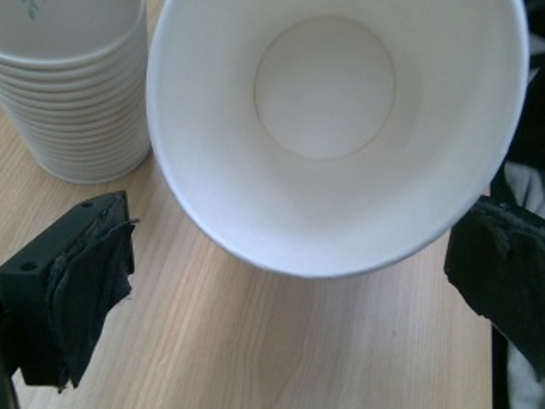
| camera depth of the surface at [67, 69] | 13.3 cm |
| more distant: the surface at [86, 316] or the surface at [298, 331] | the surface at [298, 331] |
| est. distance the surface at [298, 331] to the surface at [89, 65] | 16.4 cm |
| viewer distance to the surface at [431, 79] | 9.3 cm |
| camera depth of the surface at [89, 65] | 13.7 cm |
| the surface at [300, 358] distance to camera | 19.9 cm |
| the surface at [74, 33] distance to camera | 12.4 cm |
